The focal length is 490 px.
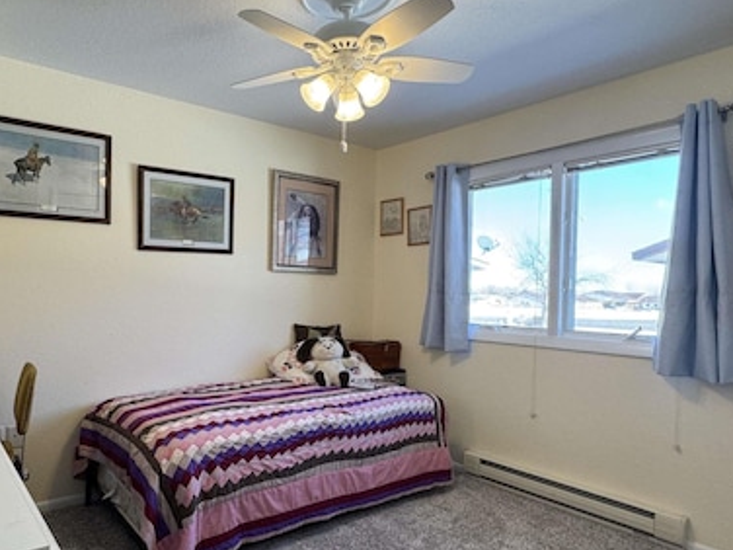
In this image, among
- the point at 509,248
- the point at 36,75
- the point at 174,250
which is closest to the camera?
the point at 36,75

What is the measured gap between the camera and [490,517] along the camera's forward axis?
2804mm

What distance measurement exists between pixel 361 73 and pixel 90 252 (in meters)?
1.83

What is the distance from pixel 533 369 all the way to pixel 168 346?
2.31 m

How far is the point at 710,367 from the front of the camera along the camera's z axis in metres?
2.60

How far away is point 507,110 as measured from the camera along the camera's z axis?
11.4 feet

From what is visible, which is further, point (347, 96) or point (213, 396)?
point (213, 396)

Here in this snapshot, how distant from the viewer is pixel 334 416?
8.62ft

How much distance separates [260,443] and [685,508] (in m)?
2.14

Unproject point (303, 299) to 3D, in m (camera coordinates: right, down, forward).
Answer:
(-0.52, 0.20, 3.77)

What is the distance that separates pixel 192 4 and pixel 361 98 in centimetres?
82

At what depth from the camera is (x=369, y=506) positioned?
2.74 metres

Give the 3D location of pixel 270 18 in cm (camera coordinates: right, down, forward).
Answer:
(-34, -85, 166)

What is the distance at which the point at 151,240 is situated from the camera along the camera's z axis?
2.89 m

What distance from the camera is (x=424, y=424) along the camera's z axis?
3047 millimetres

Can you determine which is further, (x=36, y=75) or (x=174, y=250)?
(x=174, y=250)

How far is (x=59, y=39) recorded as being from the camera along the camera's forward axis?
7.28 ft

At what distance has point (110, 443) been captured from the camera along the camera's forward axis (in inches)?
90.1

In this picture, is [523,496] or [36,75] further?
[523,496]

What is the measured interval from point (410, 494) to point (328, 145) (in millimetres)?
2585

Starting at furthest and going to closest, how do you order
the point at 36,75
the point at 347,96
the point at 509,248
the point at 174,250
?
the point at 509,248
the point at 174,250
the point at 36,75
the point at 347,96

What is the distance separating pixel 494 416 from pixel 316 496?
1.50m

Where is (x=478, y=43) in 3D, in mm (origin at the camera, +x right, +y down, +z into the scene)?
(485, -1073, 2532)
